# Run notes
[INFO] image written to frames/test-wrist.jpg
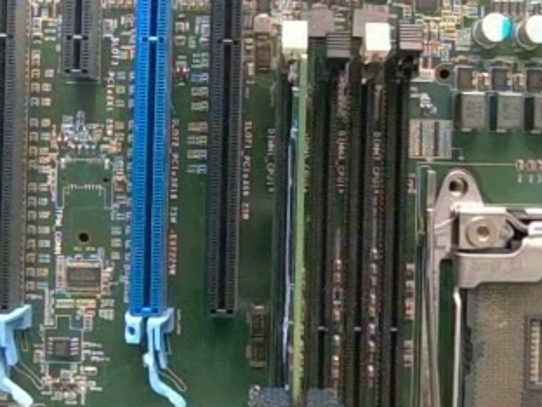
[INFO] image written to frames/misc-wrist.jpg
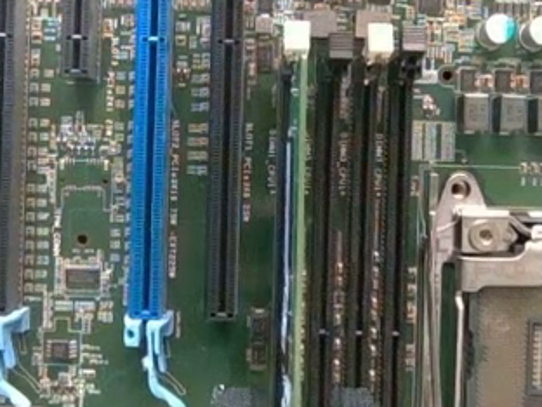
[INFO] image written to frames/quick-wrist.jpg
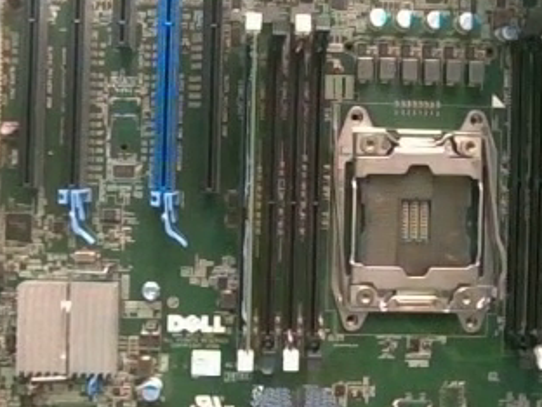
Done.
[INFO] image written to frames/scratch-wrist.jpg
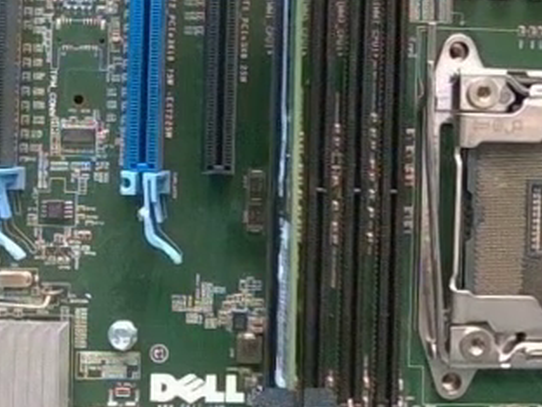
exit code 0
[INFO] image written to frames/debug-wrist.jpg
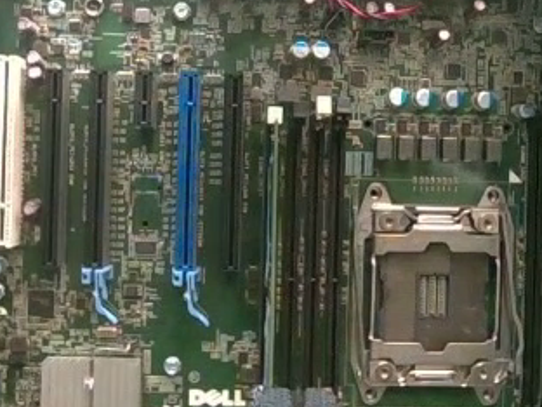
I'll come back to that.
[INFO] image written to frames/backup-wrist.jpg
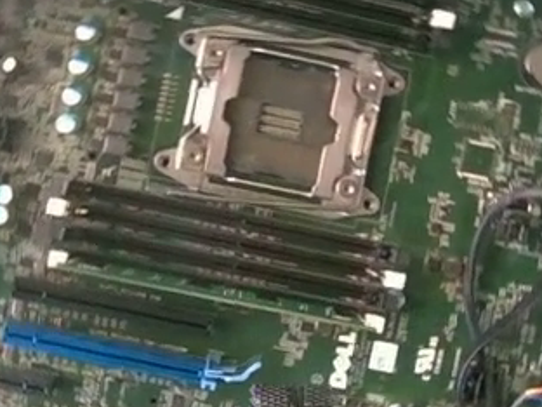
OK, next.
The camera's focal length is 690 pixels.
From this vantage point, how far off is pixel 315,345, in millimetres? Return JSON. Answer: {"value_mm": 320}
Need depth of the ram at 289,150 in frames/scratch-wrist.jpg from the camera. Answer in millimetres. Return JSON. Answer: {"value_mm": 186}
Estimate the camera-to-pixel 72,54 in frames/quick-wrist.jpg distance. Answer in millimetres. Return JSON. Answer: {"value_mm": 307}
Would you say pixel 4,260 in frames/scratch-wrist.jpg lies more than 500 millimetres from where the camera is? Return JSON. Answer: {"value": false}
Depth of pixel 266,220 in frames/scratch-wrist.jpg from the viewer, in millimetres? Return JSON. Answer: {"value_mm": 197}
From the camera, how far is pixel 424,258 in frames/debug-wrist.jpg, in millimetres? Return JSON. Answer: {"value_mm": 327}
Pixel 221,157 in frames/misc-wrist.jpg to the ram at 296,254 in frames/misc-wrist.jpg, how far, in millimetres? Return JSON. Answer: {"value_mm": 34}
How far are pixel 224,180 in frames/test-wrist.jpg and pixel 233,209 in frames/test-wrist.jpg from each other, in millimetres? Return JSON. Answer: {"value_mm": 9}
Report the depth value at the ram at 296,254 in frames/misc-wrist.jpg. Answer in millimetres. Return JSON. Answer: {"value_mm": 188}
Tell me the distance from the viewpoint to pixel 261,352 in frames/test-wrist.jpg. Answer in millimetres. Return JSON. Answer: {"value_mm": 202}
